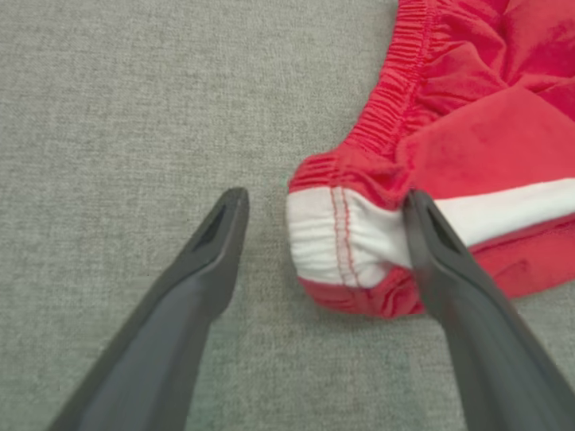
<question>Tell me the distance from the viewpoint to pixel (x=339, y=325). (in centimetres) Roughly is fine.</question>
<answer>around 12 centimetres</answer>
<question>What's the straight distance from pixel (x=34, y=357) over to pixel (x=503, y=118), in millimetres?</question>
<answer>around 159 millimetres</answer>
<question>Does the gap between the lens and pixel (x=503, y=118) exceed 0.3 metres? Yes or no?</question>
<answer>no</answer>
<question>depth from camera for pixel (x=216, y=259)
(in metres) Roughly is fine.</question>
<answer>around 0.08 metres</answer>
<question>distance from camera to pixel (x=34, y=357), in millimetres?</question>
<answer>around 102 millimetres</answer>
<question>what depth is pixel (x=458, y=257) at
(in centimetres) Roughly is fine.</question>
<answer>around 8 centimetres</answer>
